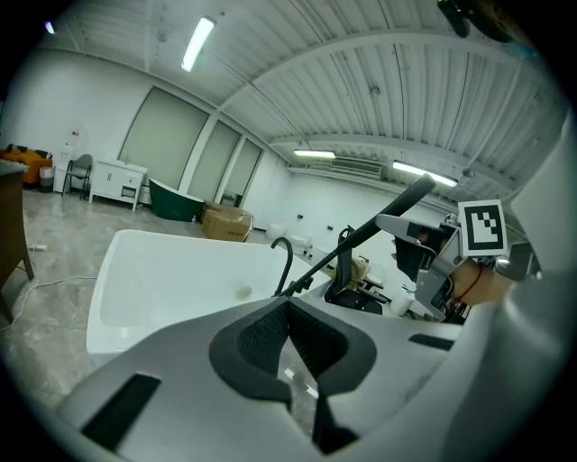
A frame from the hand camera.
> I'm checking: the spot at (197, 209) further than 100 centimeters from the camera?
Yes
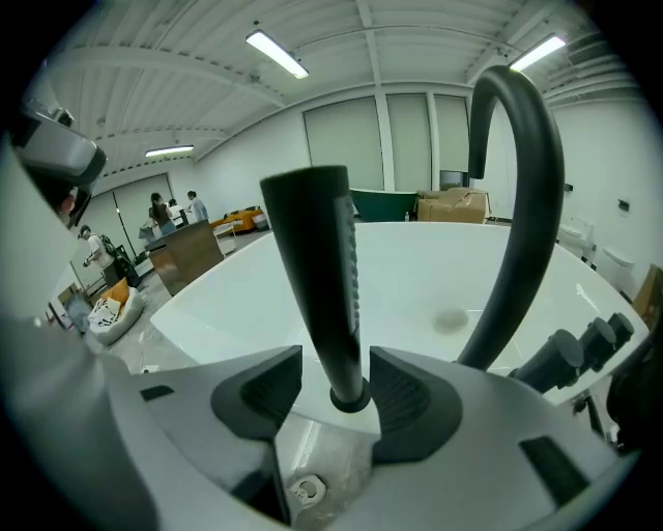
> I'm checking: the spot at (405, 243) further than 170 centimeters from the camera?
No
